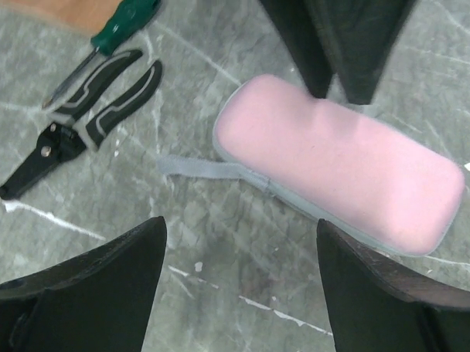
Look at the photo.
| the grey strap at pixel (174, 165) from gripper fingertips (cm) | 14.8 |
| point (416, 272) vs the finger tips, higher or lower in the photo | lower |
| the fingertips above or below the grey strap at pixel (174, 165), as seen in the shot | below |
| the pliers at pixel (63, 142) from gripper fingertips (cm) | 21.2 |
